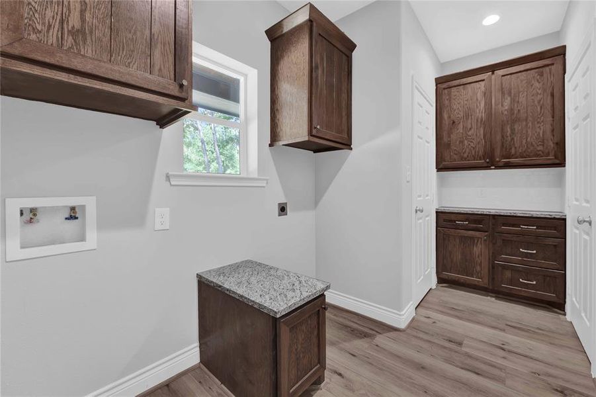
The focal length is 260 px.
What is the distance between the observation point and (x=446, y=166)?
127 inches

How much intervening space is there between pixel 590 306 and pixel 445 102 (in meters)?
2.40

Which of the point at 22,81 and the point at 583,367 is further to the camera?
the point at 583,367

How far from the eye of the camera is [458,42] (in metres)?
3.00

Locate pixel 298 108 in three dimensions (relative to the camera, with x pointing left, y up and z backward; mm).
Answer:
(-5, 694, -2033)

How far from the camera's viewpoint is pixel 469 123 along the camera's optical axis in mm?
3092

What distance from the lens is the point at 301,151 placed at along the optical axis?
8.38 ft

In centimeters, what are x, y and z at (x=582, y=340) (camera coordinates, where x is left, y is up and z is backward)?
(-210, -105, -194)

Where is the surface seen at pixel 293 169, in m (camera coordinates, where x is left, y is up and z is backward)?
(0.04, 0.28, -2.47)

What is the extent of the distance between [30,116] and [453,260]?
372 cm

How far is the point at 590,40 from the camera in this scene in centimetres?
174

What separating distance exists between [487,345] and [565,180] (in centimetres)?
196

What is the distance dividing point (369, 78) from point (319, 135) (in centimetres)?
79

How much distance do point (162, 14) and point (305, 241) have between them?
6.71 ft

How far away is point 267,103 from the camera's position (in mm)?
2205

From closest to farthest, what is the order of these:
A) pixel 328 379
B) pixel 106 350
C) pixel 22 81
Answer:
pixel 22 81, pixel 106 350, pixel 328 379

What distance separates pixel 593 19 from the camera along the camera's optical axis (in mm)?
1676

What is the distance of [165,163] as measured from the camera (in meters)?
1.59

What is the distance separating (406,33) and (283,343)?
8.36 feet

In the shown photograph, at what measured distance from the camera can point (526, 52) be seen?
3.02 m

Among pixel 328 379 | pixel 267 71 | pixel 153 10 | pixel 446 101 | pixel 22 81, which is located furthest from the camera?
pixel 446 101

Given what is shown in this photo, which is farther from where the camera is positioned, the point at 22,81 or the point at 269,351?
the point at 269,351

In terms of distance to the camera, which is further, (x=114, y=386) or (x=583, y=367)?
(x=583, y=367)
